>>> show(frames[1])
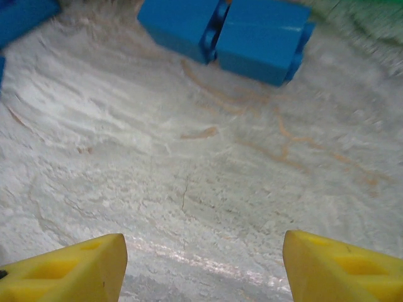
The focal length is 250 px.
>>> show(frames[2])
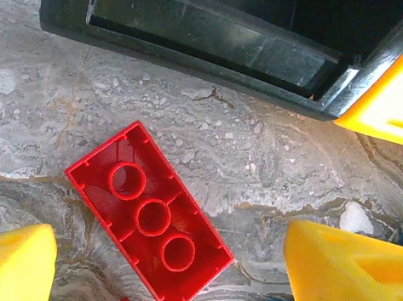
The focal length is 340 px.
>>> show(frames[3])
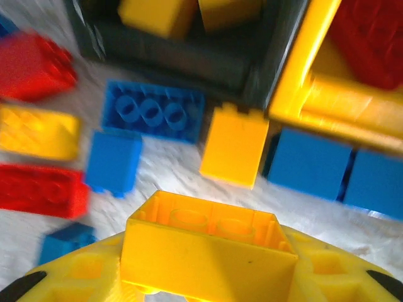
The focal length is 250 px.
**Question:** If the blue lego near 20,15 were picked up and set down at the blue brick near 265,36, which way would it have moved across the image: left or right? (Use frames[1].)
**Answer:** right

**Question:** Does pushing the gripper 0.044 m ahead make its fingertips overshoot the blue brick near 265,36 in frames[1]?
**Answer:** no

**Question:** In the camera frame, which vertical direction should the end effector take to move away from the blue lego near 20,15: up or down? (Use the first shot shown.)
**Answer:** down

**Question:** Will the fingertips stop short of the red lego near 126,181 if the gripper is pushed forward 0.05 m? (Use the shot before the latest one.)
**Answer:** no

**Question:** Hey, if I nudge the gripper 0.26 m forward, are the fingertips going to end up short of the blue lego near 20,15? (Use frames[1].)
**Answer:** no

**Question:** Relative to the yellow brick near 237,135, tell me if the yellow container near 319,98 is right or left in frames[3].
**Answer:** right

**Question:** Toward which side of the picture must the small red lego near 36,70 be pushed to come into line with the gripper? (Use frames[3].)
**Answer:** right

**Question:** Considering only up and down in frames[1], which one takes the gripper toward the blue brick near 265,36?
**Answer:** up

